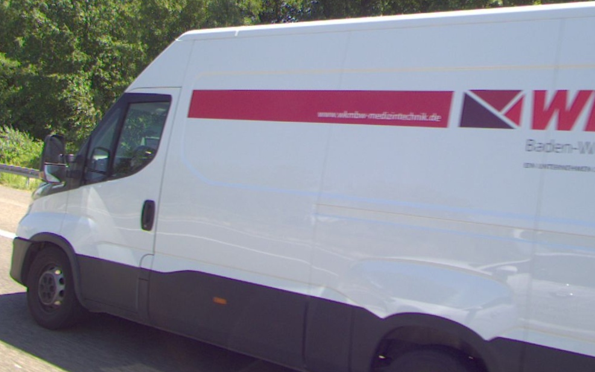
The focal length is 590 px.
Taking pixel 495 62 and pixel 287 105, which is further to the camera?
pixel 287 105

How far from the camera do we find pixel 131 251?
183 inches

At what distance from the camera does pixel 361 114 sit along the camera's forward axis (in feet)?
12.0

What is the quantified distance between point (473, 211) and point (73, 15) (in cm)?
4829

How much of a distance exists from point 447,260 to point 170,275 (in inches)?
83.6

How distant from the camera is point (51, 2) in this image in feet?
154

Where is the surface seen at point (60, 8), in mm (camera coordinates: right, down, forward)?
(-17495, -12785, 46725)

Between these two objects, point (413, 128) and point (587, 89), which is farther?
point (413, 128)

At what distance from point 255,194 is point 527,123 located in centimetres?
182

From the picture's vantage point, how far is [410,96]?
3.50 metres

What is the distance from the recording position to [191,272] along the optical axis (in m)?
4.30

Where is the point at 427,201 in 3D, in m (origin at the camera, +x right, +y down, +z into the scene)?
(0.74, 0.08, 3.31)

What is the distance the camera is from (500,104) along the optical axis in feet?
10.3

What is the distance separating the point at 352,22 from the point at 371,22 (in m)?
0.18

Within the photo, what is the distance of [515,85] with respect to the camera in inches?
123

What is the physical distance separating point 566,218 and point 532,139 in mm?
439

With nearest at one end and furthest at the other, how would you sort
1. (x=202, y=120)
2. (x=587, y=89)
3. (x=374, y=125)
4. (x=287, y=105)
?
(x=587, y=89), (x=374, y=125), (x=287, y=105), (x=202, y=120)

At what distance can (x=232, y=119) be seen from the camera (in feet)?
13.4

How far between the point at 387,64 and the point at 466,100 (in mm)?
579

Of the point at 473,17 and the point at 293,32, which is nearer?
the point at 473,17

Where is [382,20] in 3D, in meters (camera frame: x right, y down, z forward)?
(0.55, -1.00, 3.72)

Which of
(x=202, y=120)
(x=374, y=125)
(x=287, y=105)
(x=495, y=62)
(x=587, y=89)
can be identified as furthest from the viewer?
(x=202, y=120)

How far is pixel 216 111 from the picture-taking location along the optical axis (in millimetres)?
4491
